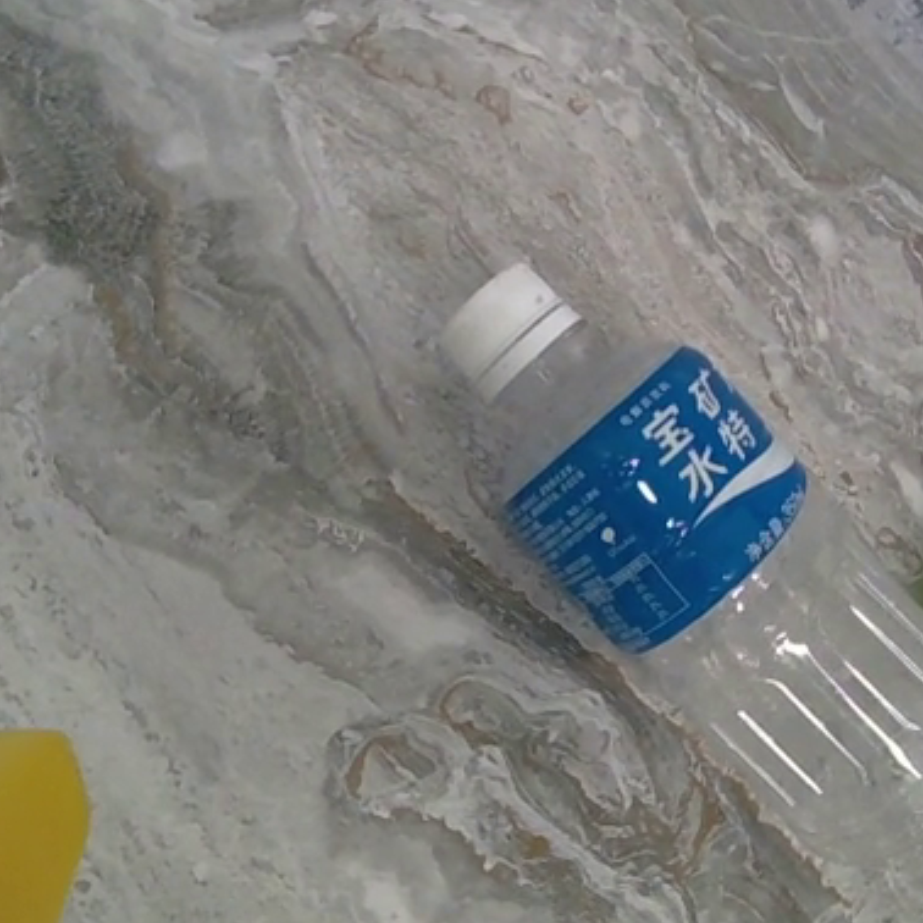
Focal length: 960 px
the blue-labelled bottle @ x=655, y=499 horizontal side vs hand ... right
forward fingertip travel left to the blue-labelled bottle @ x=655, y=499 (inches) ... 4
